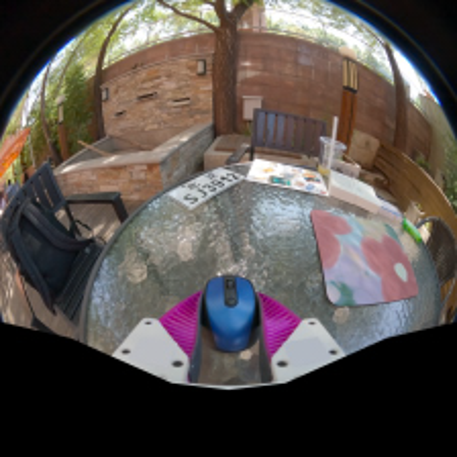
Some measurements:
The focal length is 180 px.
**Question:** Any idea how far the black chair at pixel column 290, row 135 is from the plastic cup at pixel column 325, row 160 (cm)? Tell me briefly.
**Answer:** Around 64.8 centimetres.

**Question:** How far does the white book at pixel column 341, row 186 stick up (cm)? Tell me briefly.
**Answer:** It stands 2.8 centimetres high.

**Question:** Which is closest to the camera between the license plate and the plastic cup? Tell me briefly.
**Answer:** It's the license plate.

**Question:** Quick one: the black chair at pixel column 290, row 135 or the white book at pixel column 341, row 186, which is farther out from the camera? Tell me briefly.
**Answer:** It's the black chair.

